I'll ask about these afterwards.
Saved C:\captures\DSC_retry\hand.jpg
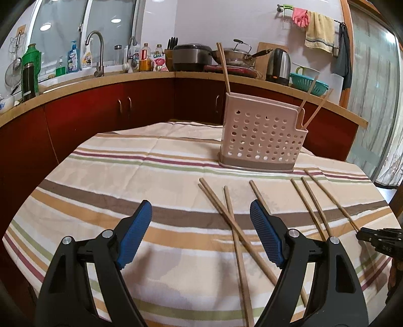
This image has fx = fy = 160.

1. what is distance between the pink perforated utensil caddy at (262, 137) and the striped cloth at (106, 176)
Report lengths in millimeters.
312 mm
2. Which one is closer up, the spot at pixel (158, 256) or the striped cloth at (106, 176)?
The spot at pixel (158, 256)
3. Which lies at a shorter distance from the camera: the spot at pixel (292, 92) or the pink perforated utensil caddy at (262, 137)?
The pink perforated utensil caddy at (262, 137)
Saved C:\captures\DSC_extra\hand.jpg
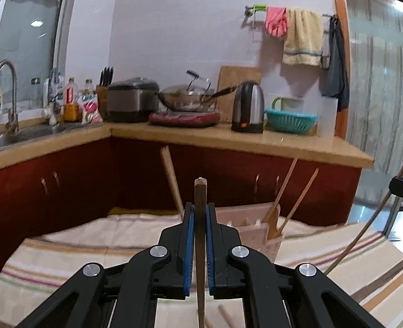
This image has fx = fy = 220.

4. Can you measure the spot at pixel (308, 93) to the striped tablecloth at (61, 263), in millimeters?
1364 mm
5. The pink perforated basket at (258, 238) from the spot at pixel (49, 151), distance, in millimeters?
709 mm
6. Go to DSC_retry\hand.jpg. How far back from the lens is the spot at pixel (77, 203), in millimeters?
193 mm
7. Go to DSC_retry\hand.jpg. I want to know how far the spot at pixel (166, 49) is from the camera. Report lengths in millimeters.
1067 mm
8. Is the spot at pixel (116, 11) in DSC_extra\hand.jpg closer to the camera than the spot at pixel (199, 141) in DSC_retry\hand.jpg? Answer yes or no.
No
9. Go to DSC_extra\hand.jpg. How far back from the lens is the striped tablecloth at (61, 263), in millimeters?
352 mm
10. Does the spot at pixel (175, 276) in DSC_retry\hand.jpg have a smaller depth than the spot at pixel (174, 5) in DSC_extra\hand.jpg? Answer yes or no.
Yes
